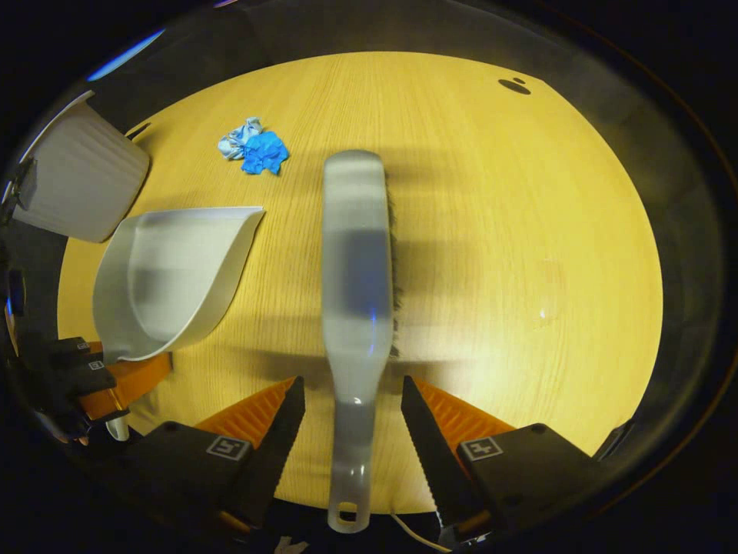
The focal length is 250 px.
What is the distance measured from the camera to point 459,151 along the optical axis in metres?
0.18

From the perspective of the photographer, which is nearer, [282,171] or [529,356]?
[529,356]

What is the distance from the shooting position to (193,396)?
152 mm

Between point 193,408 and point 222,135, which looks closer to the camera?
point 193,408

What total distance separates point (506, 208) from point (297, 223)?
167mm

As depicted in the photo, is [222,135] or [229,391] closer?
[229,391]

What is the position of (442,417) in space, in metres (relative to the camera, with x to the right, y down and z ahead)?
(0.035, 0.072, 0.092)

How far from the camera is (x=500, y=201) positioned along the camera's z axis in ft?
0.56

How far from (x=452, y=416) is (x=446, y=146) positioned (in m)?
0.23

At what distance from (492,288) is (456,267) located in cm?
3.1

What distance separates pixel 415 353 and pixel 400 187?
0.14m

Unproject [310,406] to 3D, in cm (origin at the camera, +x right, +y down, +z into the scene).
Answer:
(-4.0, 10.5, 14.8)

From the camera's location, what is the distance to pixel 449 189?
6.87 inches

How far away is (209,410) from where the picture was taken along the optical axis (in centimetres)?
14.9

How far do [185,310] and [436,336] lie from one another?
20.0 cm

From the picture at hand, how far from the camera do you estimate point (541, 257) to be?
0.16 m

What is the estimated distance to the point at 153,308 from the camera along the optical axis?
0.16m

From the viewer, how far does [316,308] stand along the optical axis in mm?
163

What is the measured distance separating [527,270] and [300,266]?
0.17 m

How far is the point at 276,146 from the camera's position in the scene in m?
0.18

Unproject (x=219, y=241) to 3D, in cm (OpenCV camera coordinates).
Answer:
(-12.3, -3.5, 17.4)
